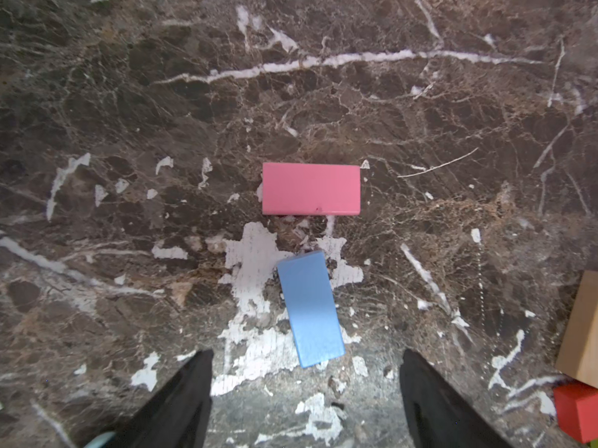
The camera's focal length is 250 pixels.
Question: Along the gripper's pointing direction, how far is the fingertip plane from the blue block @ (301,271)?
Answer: 5.9cm

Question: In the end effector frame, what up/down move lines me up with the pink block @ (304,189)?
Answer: up 3.7cm

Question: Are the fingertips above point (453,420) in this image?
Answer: yes

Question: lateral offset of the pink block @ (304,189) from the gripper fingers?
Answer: left 0.2cm

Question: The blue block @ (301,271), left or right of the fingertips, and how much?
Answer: left 0.3cm

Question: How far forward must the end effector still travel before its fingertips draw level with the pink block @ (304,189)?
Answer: 8.1cm

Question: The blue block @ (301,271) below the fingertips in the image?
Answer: no

